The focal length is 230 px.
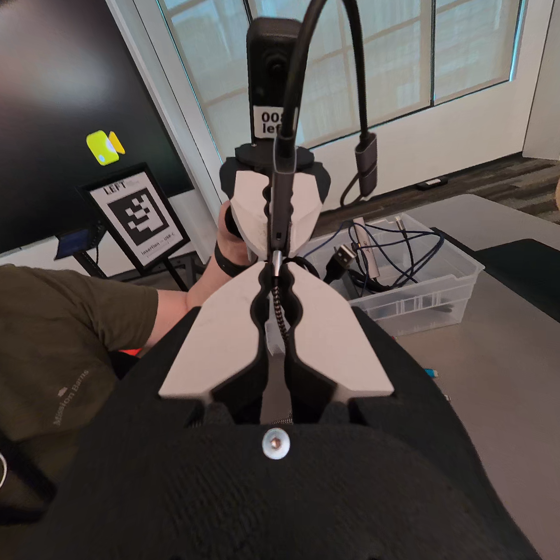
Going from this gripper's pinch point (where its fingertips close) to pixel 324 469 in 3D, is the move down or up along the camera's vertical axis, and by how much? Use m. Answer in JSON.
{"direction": "down", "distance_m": 0.044}

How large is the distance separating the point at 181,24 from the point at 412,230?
2.950m

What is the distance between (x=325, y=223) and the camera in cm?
267.9

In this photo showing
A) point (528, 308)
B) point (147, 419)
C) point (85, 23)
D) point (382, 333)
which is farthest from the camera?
point (85, 23)

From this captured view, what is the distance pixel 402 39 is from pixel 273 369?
3.156 metres

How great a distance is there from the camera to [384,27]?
211.5cm

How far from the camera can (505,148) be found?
8.363 ft

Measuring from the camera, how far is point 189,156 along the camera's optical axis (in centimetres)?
231.4

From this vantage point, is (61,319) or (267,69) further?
(61,319)

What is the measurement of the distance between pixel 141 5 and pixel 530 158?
13.038 ft

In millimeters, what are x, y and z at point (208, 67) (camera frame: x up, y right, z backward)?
(2022, -682, -2239)

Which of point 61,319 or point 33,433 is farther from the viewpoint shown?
point 61,319

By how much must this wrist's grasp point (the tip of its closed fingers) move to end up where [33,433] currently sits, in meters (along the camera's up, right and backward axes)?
(-0.183, -0.280, -0.124)

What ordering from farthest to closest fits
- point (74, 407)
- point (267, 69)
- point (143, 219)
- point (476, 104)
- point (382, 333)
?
1. point (476, 104)
2. point (143, 219)
3. point (74, 407)
4. point (267, 69)
5. point (382, 333)

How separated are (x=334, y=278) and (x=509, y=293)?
1.171ft

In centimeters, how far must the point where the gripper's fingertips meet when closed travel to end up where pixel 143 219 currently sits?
84.4

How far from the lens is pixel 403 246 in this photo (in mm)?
471

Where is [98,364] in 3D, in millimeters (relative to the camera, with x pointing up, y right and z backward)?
(-127, -274, -354)

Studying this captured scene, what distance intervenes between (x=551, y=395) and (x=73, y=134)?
182.9 cm

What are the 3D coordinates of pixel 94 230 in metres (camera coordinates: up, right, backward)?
(0.308, -1.165, -1.472)

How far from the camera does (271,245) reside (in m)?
0.137

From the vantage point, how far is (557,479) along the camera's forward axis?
0.652 ft

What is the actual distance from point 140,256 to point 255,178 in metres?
0.774

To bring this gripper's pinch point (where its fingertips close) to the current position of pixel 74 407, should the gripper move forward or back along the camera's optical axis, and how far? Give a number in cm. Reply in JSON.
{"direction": "forward", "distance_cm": 16.5}

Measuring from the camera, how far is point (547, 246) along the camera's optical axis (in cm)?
41.2

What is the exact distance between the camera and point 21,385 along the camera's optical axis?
274 mm

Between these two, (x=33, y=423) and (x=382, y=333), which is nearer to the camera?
(x=382, y=333)
